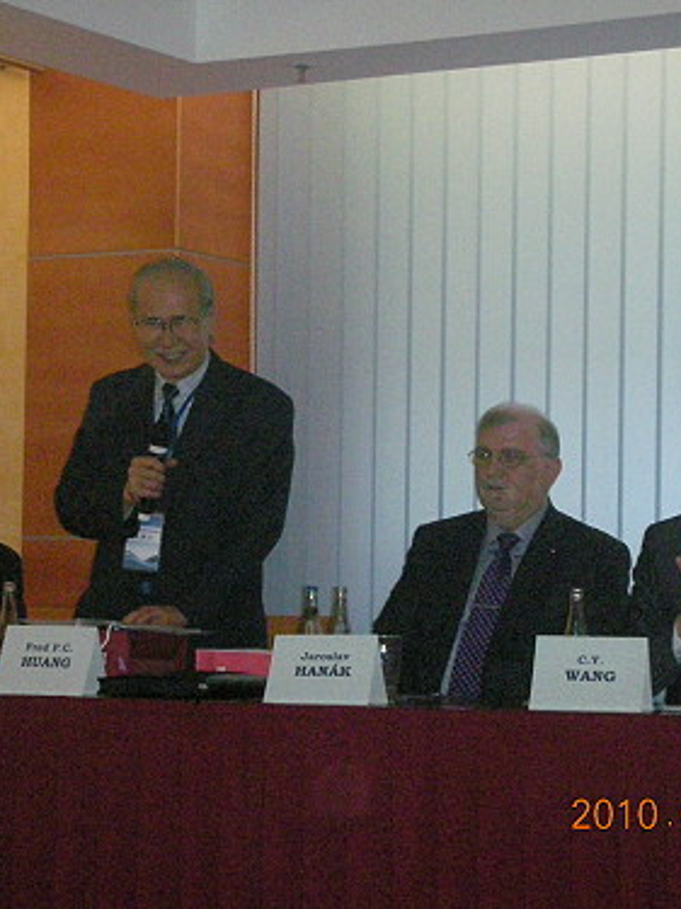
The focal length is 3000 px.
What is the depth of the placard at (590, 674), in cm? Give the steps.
Edge pixels: (531, 675), (651, 678)
Physical size ~ 22.2 cm
Size in pixels = sqrt((651 - 531)**2 + (678 - 675)**2) = 120 px
Distance from the camera = focal length * physical size / size in pixels = 3000 * 22.2 / 120 = 555.0 cm
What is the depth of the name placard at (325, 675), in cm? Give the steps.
Edge pixels: (268, 671), (383, 671)
Physical size ~ 22.1 cm
Size in pixels = 383 - 268 = 115 px
Distance from the camera = focal length * physical size / size in pixels = 3000 * 22.1 / 115 = 576.5 cm
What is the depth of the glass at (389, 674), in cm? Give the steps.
Edge pixels: (388, 635), (396, 704)
Physical size ~ 13.2 cm
Size in pixels = sqrt((396 - 388)**2 + (704 - 635)**2) = 69 px
Distance from the camera = focal length * physical size / size in pixels = 3000 * 13.2 / 69 = 573.9 cm
